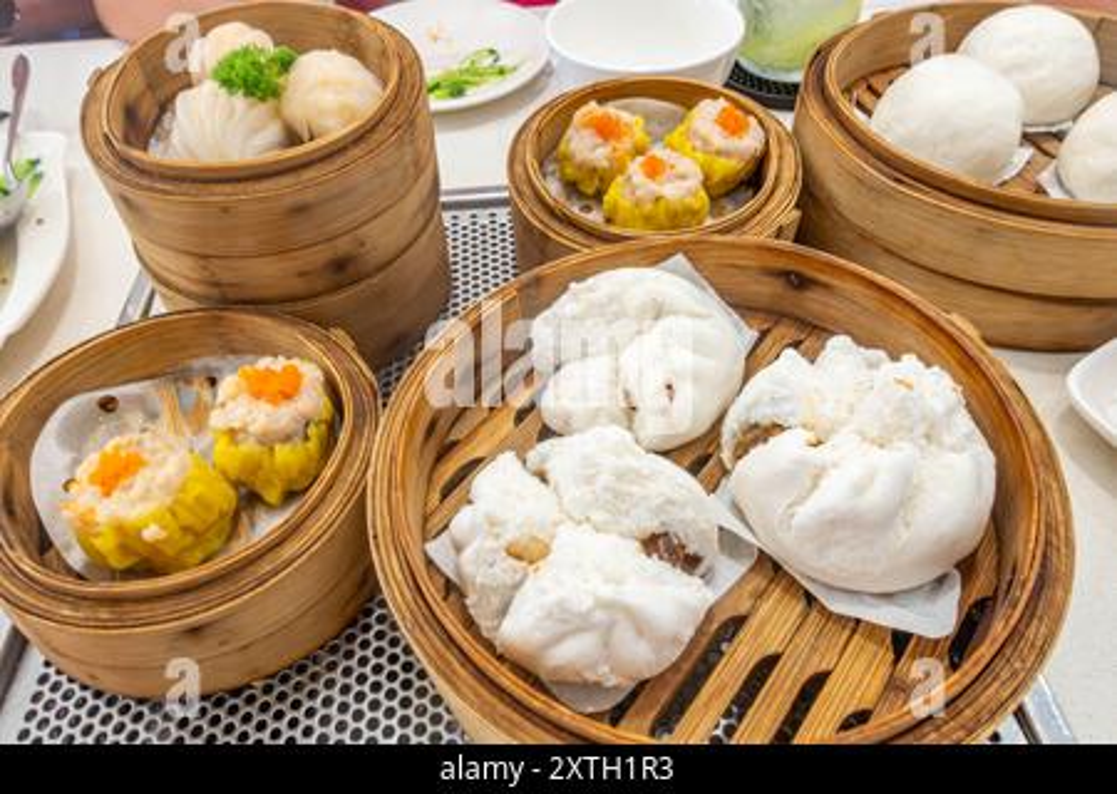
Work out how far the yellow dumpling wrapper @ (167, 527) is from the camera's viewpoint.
0.311 meters

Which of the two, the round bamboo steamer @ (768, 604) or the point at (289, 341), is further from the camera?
the point at (289, 341)

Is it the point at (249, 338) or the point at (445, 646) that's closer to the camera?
the point at (445, 646)

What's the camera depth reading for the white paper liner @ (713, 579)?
0.309 meters

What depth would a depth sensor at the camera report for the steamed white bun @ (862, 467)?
0.296 meters

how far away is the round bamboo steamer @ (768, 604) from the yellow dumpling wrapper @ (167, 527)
0.170 meters

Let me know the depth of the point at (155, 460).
0.326 meters

